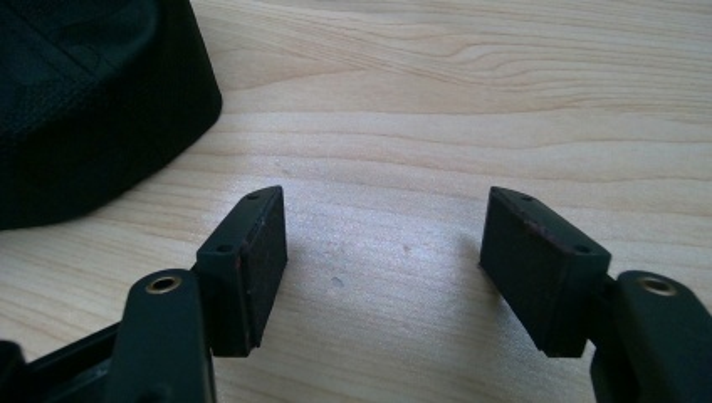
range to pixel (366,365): 9.4 cm
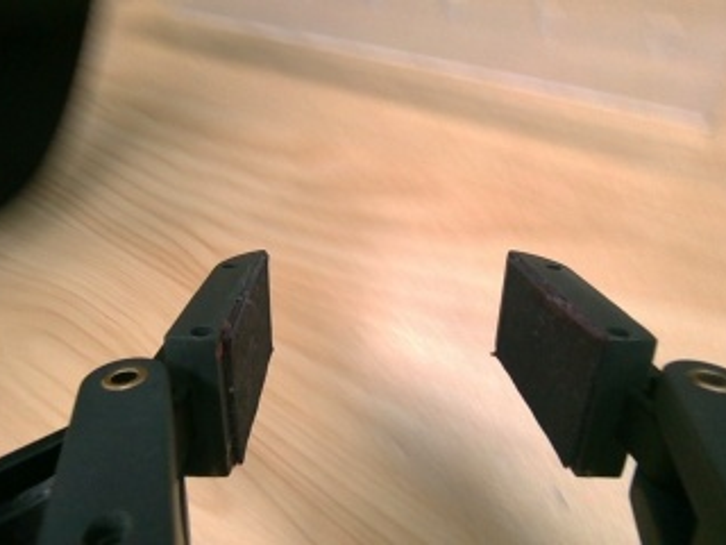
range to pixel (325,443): 14.1 cm
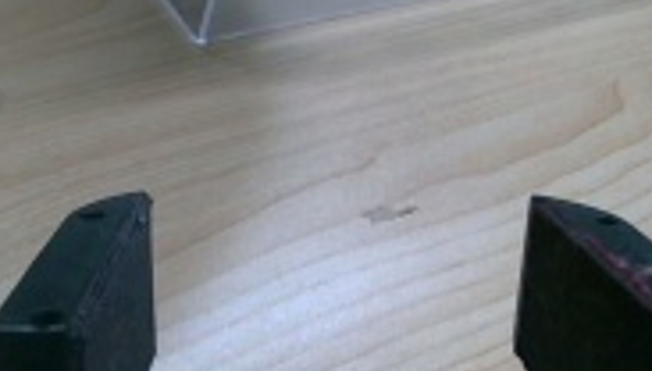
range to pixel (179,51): 24.9 cm
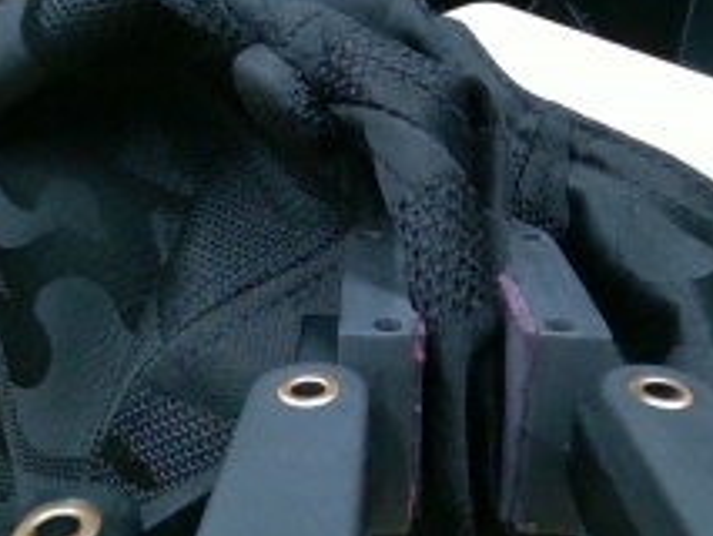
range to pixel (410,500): 8.0 cm
